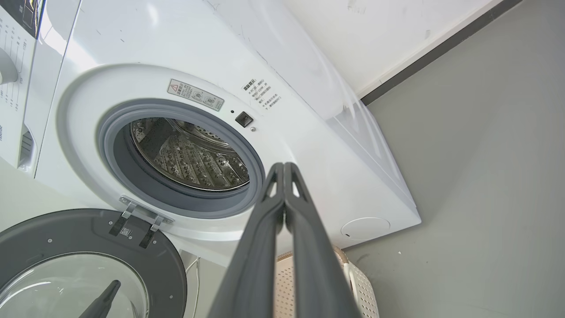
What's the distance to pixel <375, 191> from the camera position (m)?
Roughly 0.429 m.
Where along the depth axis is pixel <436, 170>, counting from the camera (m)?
Roughly 0.569 m.
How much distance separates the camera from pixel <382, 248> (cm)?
Roughly 55.6 cm.
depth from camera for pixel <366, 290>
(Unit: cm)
Roughly 45.0 cm.
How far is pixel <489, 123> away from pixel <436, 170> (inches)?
Roughly 6.7 in.
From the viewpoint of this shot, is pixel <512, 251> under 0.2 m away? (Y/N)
N.
